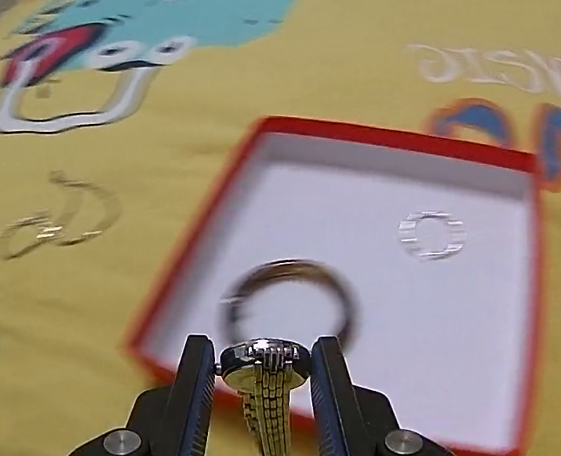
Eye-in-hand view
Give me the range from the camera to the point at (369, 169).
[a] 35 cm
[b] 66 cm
a
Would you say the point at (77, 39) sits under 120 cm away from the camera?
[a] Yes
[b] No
a
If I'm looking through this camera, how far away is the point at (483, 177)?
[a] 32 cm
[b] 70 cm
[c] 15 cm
a
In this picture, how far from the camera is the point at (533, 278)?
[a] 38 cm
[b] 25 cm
b
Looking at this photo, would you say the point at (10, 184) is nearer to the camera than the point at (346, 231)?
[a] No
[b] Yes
a
